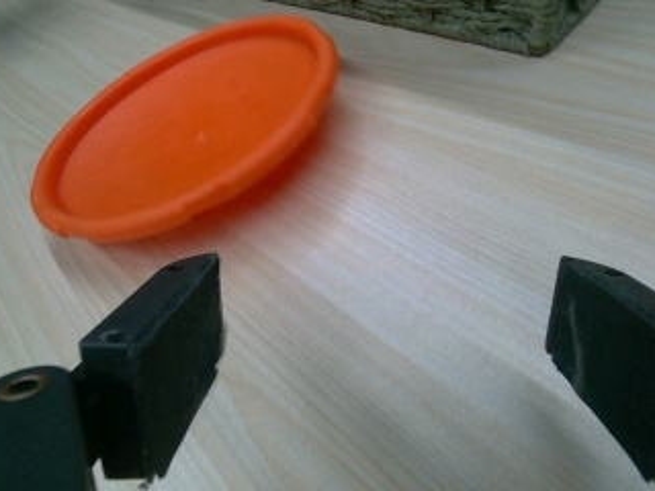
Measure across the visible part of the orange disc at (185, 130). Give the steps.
Real size ≈ 14.3 cm
Opposite edges: (35, 209), (335, 52)
Apparent size = √((335 - 35)² + (209 - 52)²) = 339 px
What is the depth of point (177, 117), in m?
0.229
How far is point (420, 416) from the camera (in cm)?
11.9
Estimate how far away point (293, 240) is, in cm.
16.8
